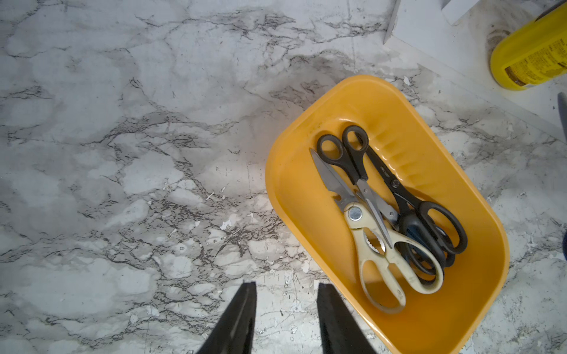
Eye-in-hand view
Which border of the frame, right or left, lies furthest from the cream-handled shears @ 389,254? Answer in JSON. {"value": "left"}
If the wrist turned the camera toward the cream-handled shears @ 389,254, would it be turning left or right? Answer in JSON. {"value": "right"}
